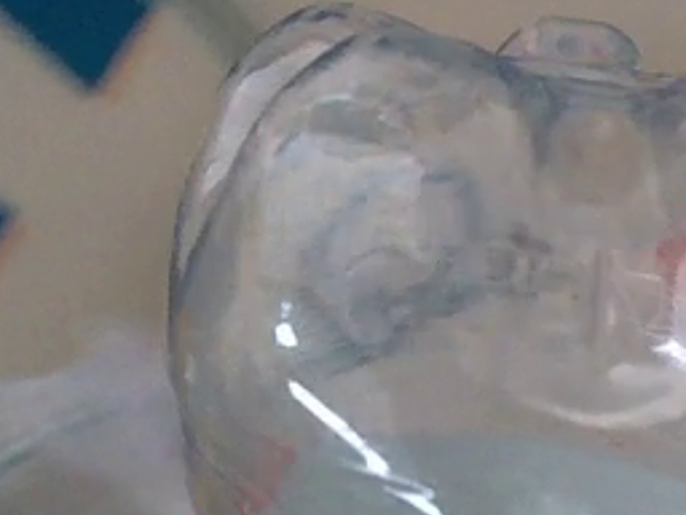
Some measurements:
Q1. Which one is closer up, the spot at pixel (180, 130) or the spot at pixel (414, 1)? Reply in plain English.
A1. Measured from the camera, the closer of the spot at pixel (180, 130) and the spot at pixel (414, 1) is the spot at pixel (414, 1).

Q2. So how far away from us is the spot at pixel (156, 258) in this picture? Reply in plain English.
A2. Seen from the camera, the spot at pixel (156, 258) lies at a depth of 91.3 cm.

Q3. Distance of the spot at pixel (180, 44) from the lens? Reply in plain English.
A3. The spot at pixel (180, 44) has a depth from the camera of 91.5 cm.

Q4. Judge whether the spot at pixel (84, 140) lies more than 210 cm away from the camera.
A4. no

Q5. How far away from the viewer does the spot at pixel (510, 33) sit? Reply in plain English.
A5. By my estimate, the spot at pixel (510, 33) is 75.9 cm from the camera.

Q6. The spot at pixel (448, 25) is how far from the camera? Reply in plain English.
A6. The spot at pixel (448, 25) has a depth from the camera of 79.1 cm.

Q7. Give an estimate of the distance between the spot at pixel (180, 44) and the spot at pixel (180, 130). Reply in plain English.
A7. From the spot at pixel (180, 44) to the spot at pixel (180, 130) it is 7.0 cm.

